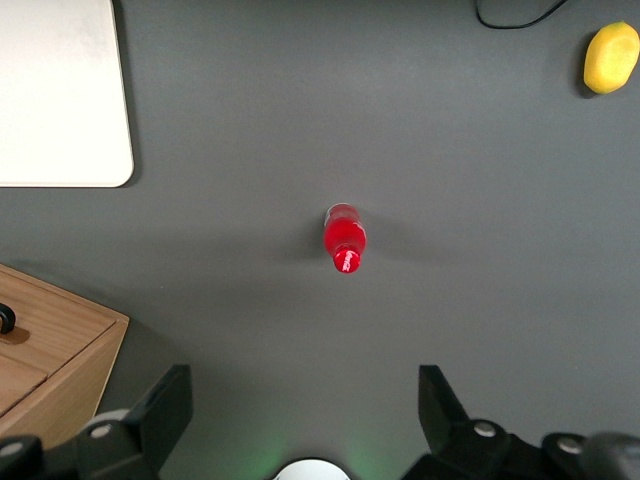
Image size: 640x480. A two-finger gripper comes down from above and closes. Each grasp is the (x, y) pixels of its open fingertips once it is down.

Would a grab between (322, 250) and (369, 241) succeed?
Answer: Yes

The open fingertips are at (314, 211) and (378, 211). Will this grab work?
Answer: No

